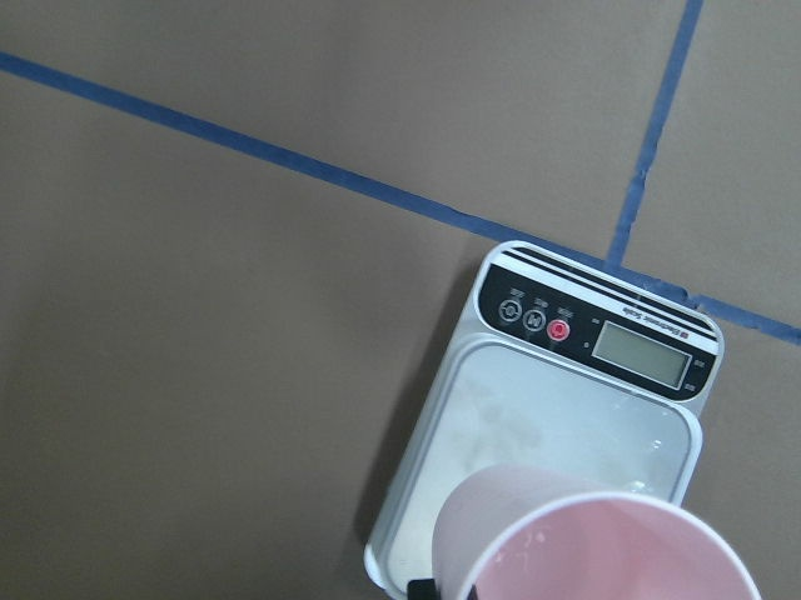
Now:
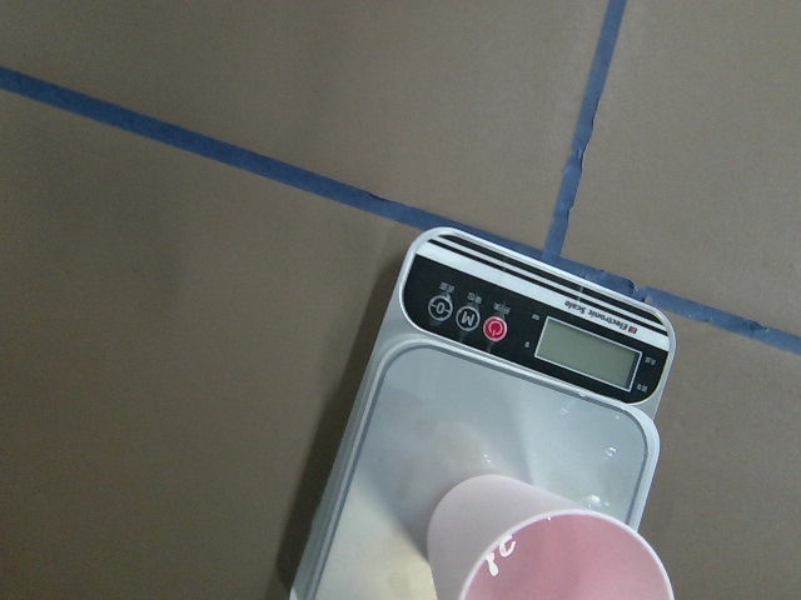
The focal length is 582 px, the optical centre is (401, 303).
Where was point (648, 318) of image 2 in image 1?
[700, 324]
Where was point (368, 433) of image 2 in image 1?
[444, 415]
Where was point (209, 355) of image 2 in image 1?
[310, 343]
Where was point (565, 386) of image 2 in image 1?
[618, 384]
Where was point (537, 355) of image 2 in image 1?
[594, 354]
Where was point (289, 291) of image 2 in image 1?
[378, 291]
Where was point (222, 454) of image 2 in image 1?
[318, 426]
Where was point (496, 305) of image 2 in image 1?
[560, 309]
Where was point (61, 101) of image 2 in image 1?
[195, 126]
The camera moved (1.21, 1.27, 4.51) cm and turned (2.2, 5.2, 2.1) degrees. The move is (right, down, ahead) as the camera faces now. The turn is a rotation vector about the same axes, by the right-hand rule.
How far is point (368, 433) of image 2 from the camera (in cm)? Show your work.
In image 1: (444, 415)
Lens distortion: small
Corrected for the turn = (444, 415) rotated by (-2.2, -5.2, -2.1) degrees = (396, 437)
Parallax in x = 396 - 368 = 28 px
Pixels from centre = 396 - 401 = -5 px
Depth = (focal length · move right - pixels from centre · move ahead) / parallax = (582 · 1.21 - (-5) · 4.51) / 28 = (704.22 - (-22.55)) / 28 = 726.77 / 28 = 26.0 cm
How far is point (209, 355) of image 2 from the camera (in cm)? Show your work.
In image 1: (310, 343)
Lens distortion: small
Corrected for the turn = (310, 343) rotated by (-2.2, -5.2, -2.1) degrees = (257, 371)
Parallax in x = 257 - 209 = 48 px
Pixels from centre = 257 - 401 = -144 px
Depth = (focal length · move right - pixels from centre · move ahead) / parallax = (582 · 1.21 - (-144) · 4.51) / 48 = (704.22 - (-649.44)) / 48 = 1353.66 / 48 = 28.2 cm
